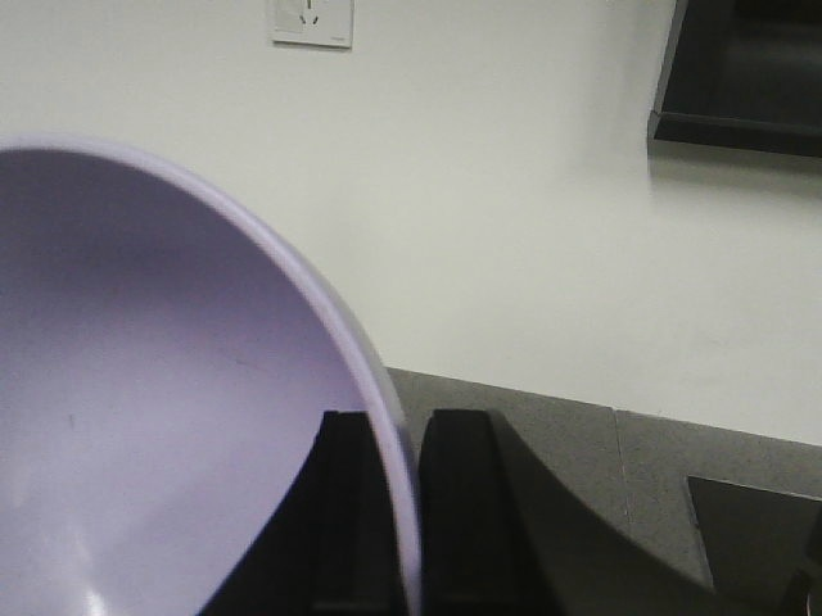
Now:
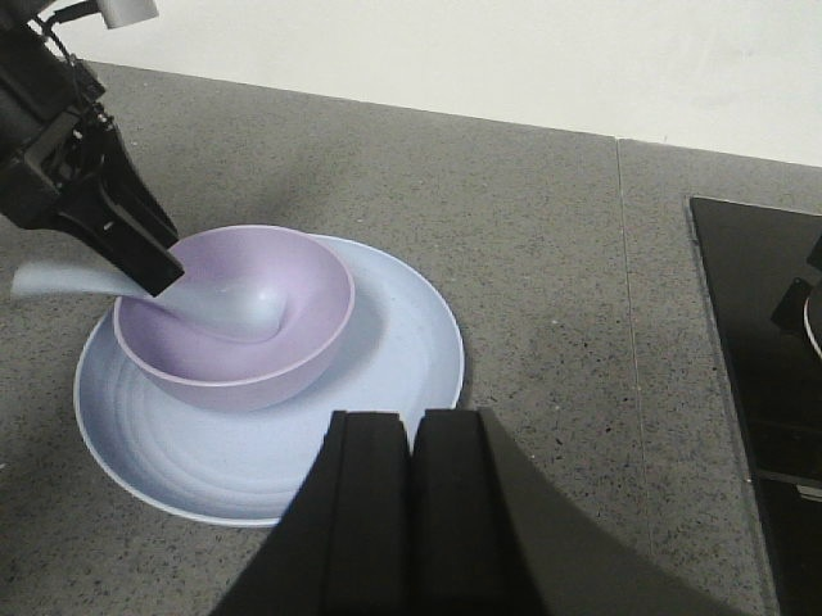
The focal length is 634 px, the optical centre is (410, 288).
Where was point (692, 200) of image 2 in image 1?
[690, 480]
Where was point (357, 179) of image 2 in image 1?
hidden
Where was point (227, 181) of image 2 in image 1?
hidden
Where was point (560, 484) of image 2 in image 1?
out of view
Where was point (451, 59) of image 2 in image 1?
[461, 335]
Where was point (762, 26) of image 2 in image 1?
[734, 322]
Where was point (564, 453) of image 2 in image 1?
out of view
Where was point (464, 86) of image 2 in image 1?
[473, 357]
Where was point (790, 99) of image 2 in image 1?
[769, 383]
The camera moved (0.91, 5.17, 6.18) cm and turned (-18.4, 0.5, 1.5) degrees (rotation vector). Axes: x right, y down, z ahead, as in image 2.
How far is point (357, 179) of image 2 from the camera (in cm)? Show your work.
In image 1: hidden, so can't triangulate
Depth by eye ~ 57.0 cm
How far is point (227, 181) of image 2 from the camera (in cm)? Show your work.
In image 1: hidden, so can't triangulate
Depth by eye ~ 55.7 cm
